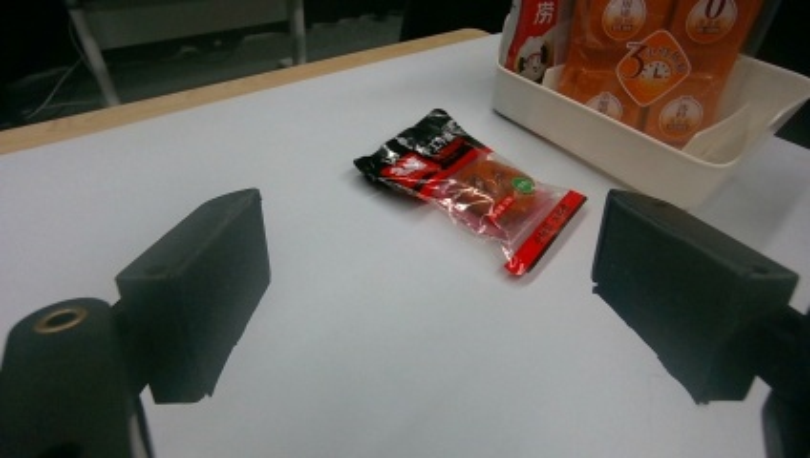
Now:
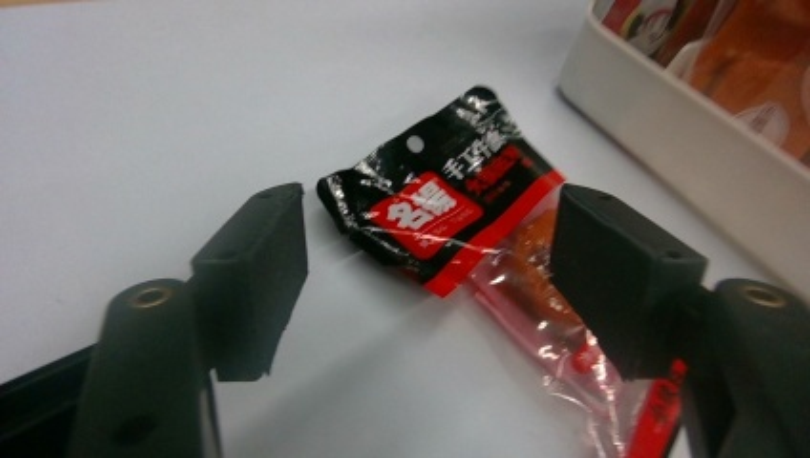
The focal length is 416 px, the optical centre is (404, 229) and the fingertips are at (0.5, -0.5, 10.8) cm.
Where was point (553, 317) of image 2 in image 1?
[482, 208]
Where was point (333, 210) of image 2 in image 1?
[365, 174]
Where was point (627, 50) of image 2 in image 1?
[519, 77]
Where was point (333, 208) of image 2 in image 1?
[365, 173]
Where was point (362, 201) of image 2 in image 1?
[377, 167]
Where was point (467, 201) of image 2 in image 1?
[432, 163]
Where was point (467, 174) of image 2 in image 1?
[433, 152]
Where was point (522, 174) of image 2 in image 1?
[464, 150]
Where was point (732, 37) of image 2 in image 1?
[573, 61]
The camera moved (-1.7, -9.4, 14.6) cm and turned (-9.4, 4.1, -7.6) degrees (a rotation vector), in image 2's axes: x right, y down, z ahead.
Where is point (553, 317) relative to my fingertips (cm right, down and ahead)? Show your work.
Match in image 1: (482, 208)
Lens distortion: small
Without the rotation = (482, 208) rotated by (9.4, -4.1, 7.6) degrees = (459, 148)
Parallax in y = 148 - 317 = -169 px
Pixels from centre = 148 - 229 = -81 px
Depth = (focal length × move down - pixels from centre × move ahead) / parallax = (416 × (-9.4) - (-81) × 14.6) / (-169) = (-3910.4 - (-1182.6)) / (-169) = -2727.8 / (-169) = 16.1 cm
Right of the camera = (x - centre x) × depth / focal length = (553 - 404) × 16.1 / 416 = 5.8 cm
Down from the camera = (y - centre y) × depth / focal length = (317 - 229) × 16.1 / 416 = 3.4 cm
From the fingertips = (right, down, depth) - fingertips = (5.8, 3.4, 16.1) - (0.5, -0.5, 10.8) = (5.3, 3.9, 5.3) cm
Would closing now pinch that exact spot? no
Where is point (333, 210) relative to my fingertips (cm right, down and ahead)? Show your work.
Match in image 1: (365, 174)
Lens distortion: small
Without the rotation = (365, 174) rotated by (9.4, -4.1, 7.6) degrees = (345, 95)
Parallax in y = 95 - 210 = -115 px
Pixels from centre = 95 - 229 = -134 px
Depth = (focal length × move down - pixels from centre × move ahead) / parallax = (416 × (-9.4) - (-134) × 14.6) / (-115) = (-3910.4 - (-1956.4)) / (-115) = -1954 / (-115) = 17.0 cm
Right of the camera = (x - centre x) × depth / focal length = (333 - 404) × 17.0 / 416 = -2.9 cm
Down from the camera = (y - centre y) × depth / focal length = (210 - 229) × 17.0 / 416 = -0.8 cm
From the fingertips = (right, down, depth) - fingertips = (-2.9, -0.8, 17.0) - (0.5, -0.5, 10.8) = (-3.4, -0.3, 6.2) cm
Would closing now pinch that exact spot? no
